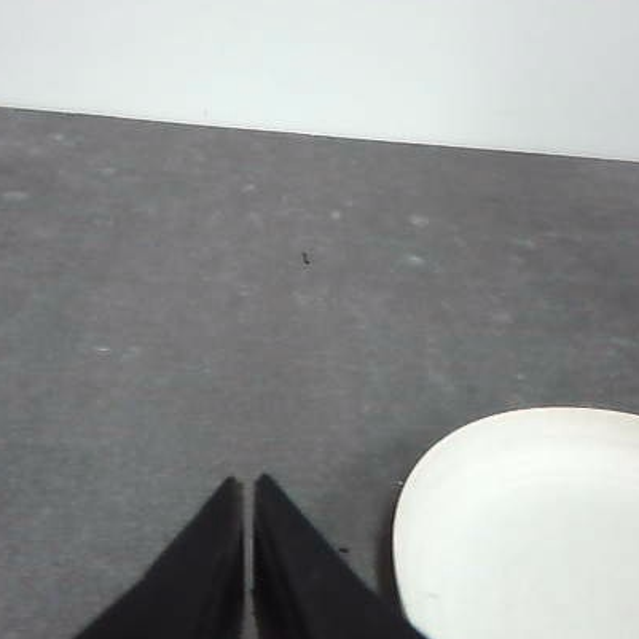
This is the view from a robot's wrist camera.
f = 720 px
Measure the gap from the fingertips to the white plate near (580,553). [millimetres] 213 mm
